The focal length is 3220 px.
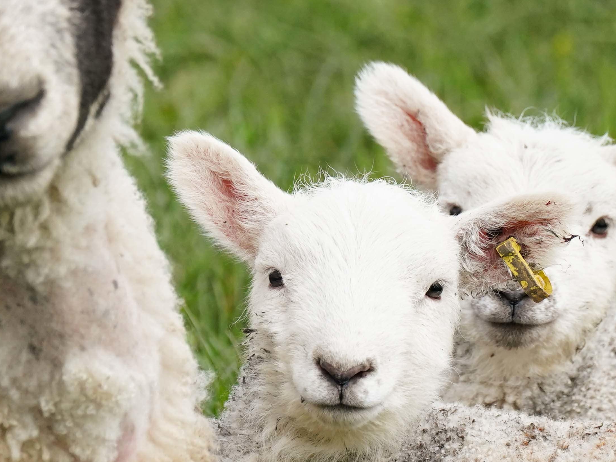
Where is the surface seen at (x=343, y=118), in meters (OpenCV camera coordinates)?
(0.15, -0.46, 13.32)

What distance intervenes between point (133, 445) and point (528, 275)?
66.8 inches

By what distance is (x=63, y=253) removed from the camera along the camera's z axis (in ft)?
20.8

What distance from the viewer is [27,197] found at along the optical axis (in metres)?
5.89

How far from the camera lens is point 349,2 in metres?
15.1

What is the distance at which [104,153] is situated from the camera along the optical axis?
6.39 m

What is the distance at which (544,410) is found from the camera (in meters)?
9.10

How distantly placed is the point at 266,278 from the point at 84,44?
1845 millimetres

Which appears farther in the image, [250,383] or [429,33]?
[429,33]

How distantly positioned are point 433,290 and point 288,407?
1.58 feet

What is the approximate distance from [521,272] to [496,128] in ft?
4.37

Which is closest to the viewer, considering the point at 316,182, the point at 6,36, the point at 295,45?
the point at 6,36

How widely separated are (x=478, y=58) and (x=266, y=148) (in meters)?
2.73

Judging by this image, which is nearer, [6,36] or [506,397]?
[6,36]

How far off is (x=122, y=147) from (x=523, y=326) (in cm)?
152

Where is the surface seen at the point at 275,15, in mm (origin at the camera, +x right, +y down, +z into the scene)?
(-149, -1000, 14951)

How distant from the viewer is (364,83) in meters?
9.32

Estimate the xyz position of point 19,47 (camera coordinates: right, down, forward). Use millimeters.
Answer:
(-495, -315, 5535)

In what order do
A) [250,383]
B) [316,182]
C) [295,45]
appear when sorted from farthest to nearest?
[295,45]
[316,182]
[250,383]

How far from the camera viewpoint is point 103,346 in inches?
261

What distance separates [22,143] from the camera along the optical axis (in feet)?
18.3

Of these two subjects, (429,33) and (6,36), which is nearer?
(6,36)

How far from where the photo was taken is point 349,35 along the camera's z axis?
48.5ft
